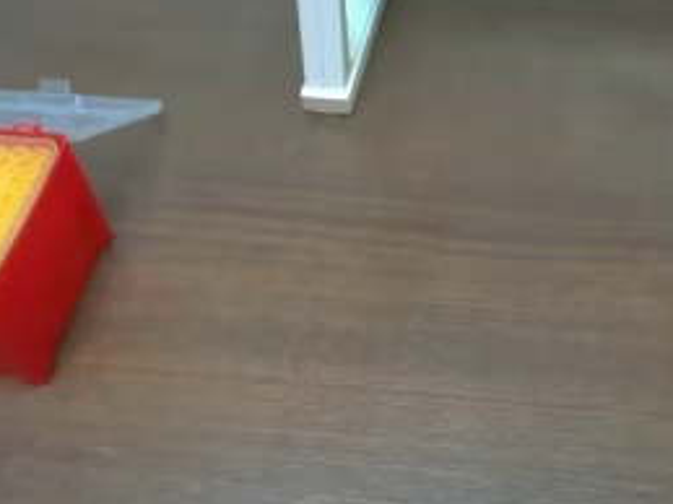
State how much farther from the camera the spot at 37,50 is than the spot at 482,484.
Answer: 7.6 inches
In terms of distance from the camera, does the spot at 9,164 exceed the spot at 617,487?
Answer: yes
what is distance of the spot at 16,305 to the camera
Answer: 13.3 inches
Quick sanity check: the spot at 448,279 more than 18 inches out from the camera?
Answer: no
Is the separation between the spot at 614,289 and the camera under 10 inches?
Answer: no
